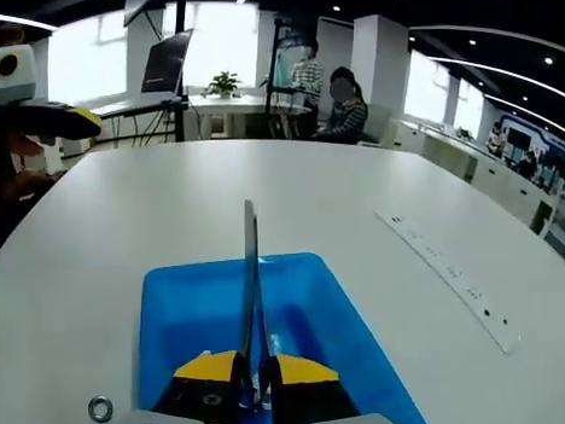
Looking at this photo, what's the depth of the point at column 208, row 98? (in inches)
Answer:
Approximately 106.2 in
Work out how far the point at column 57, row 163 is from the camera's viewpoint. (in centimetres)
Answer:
Approximately 236.5 cm
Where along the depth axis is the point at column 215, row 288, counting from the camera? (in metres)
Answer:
Approximately 0.163 m
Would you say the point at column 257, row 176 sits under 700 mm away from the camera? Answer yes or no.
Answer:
Yes
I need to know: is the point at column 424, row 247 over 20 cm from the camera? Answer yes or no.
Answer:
Yes
